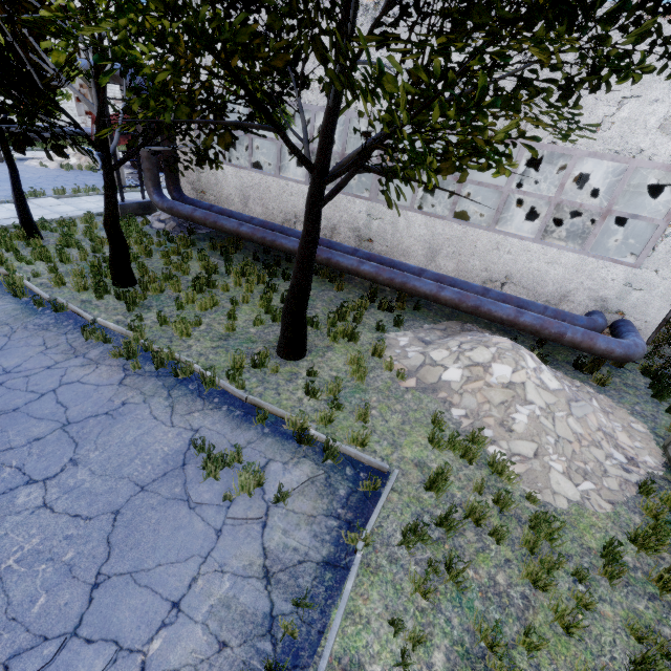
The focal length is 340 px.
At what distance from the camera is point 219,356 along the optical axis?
761 centimetres

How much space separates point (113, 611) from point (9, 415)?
387 cm

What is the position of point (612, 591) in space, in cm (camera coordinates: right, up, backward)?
(384, -355, -464)

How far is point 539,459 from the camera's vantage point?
6.29 meters

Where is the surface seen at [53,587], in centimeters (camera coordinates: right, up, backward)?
(-317, -284, -378)

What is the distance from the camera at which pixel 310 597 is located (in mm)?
4062

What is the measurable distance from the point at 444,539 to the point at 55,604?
481cm

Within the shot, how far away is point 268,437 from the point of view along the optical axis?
5945 millimetres

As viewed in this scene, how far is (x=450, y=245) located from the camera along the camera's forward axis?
11148 mm

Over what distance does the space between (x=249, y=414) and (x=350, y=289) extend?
21.8 ft

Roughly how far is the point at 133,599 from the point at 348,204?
11.6 m

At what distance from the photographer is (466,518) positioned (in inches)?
204

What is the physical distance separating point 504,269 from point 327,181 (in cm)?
735

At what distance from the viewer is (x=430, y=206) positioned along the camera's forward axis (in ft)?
39.2

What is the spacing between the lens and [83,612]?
11.9 ft

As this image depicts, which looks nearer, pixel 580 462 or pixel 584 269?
pixel 580 462

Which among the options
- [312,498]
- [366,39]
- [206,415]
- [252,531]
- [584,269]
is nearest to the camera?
[366,39]

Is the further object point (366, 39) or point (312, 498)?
point (312, 498)

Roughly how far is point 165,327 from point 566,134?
904cm

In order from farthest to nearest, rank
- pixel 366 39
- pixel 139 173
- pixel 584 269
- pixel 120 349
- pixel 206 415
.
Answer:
pixel 139 173
pixel 584 269
pixel 120 349
pixel 206 415
pixel 366 39

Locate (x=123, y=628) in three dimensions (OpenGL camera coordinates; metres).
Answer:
(-2.26, -3.13, -3.58)

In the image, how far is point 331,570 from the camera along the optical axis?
4.34 metres

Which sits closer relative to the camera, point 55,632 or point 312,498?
point 55,632
